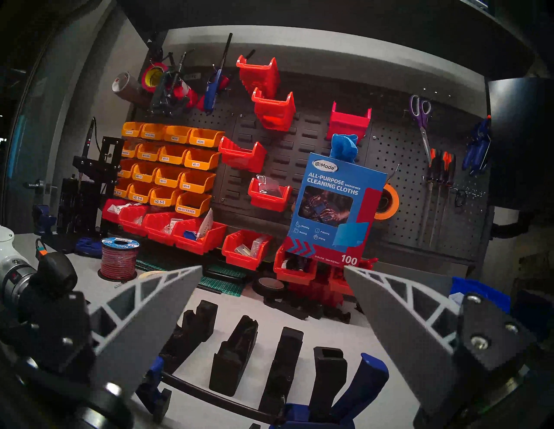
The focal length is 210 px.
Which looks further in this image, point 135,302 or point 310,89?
point 310,89

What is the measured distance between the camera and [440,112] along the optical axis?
614 millimetres

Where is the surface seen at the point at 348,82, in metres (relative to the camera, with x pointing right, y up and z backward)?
(0.253, 0.442, -0.664)

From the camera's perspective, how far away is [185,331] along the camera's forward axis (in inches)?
11.22

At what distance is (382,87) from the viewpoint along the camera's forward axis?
64.5cm

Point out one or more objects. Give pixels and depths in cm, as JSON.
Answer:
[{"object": "blue handle", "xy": [345, 398], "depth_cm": 16.6}, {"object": "bar", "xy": [192, 332], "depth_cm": 30.3}]

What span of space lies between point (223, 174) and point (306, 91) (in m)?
0.41

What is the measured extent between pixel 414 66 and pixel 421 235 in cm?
67.6

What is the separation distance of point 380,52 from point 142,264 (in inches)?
45.47

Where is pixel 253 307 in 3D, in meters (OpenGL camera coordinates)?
(-0.048, -0.237, -0.514)

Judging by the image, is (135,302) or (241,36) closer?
(135,302)

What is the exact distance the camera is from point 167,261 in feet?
2.20

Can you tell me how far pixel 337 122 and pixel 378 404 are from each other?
1.986ft

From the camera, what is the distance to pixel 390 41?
2.030ft

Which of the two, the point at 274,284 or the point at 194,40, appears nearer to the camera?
the point at 274,284

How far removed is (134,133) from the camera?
2.327 ft

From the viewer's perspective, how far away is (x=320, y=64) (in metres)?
0.78

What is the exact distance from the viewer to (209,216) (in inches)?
24.69
